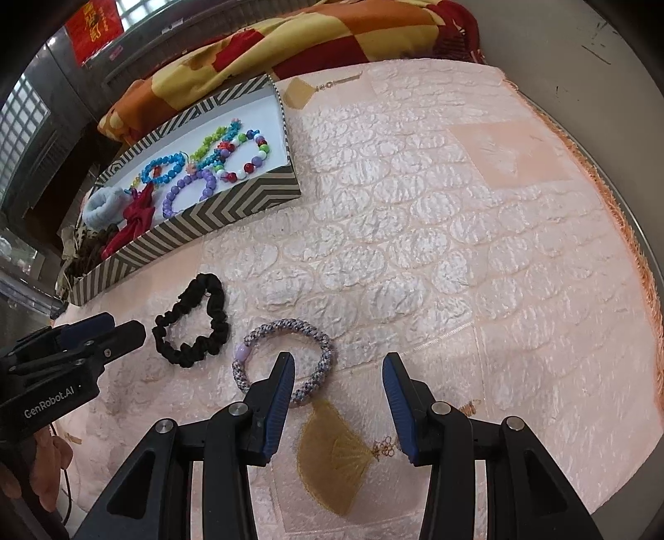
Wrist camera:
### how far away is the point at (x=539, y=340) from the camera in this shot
Looks like 124 mm.

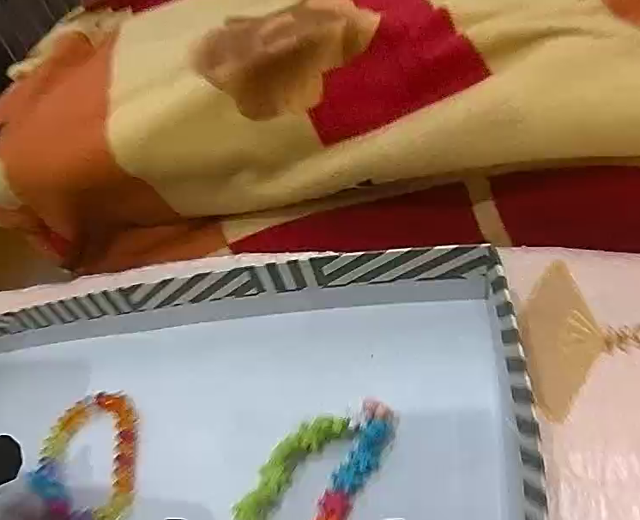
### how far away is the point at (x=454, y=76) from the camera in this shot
Looks like 231 mm.

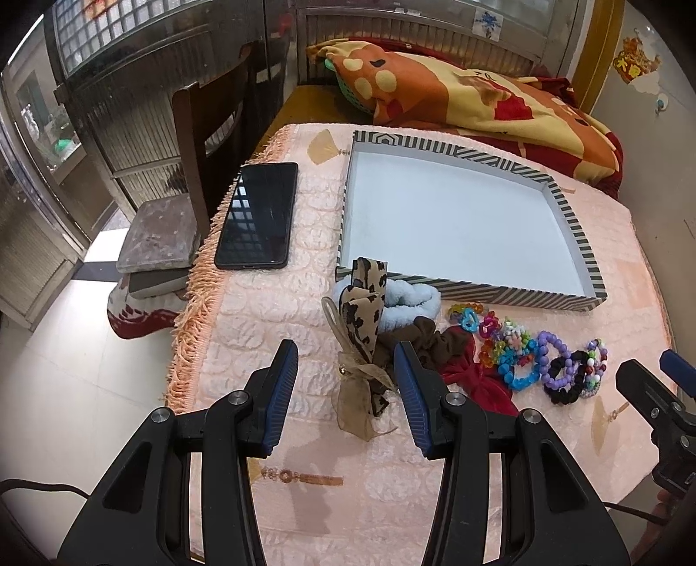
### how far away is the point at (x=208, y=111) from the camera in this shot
Looks like 297 mm.

